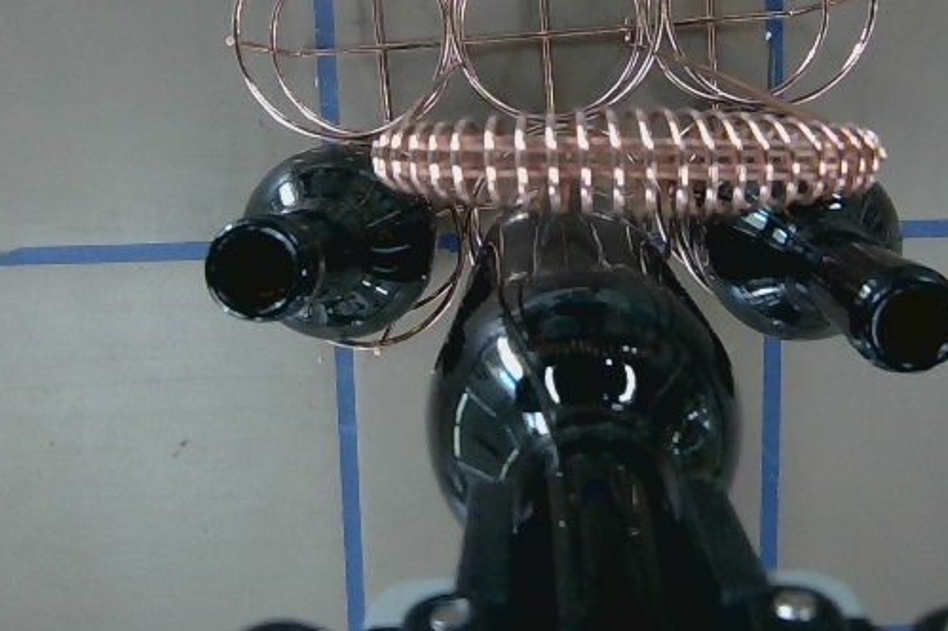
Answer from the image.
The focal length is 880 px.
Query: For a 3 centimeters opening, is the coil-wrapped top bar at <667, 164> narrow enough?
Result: Yep.
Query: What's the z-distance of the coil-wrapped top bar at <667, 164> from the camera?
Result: It's 15.4 centimeters away.
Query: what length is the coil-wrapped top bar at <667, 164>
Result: It measures roughly 9.4 centimeters.
